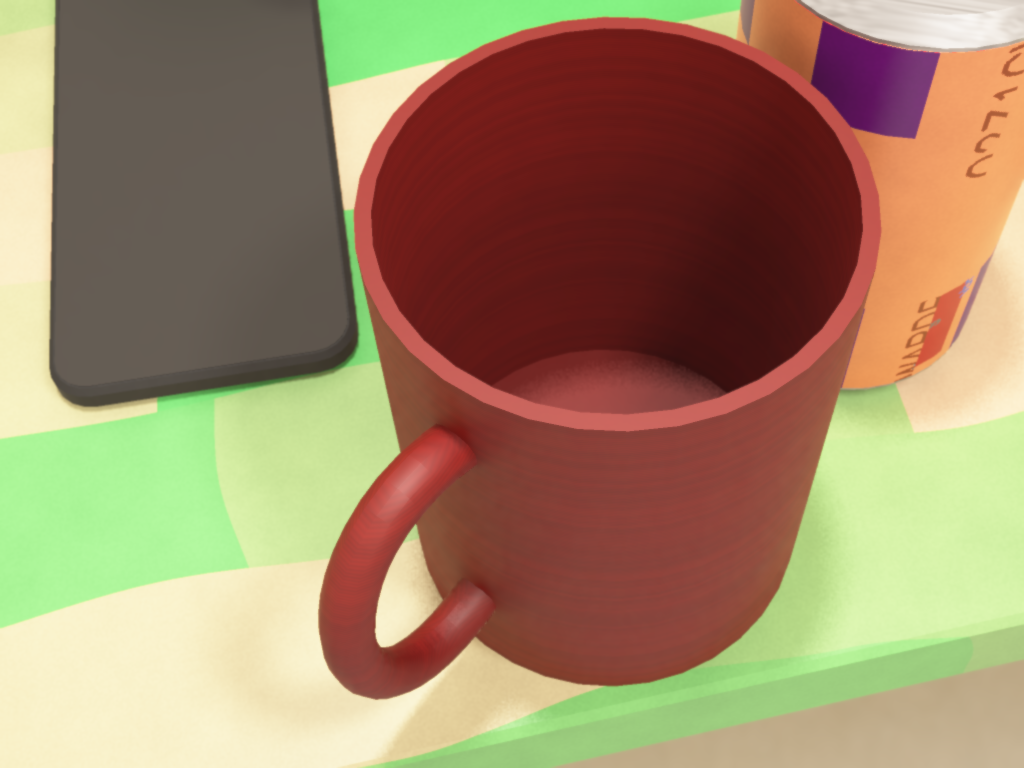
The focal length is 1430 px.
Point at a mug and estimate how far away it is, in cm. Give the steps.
Pixel: (608, 294)
Opposite edges: (576, 683), (635, 17)
Size in the image = √((635 − 576)² + (683 − 17)²) = 669 px
Physical size ≈ 14.1 cm
Distance from the camera = focal length × physical size / size in the image = 1430 × 14.1 / 669 = 30.1 cm
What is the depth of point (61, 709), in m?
0.316
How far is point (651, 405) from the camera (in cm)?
34.6
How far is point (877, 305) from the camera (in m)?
0.316
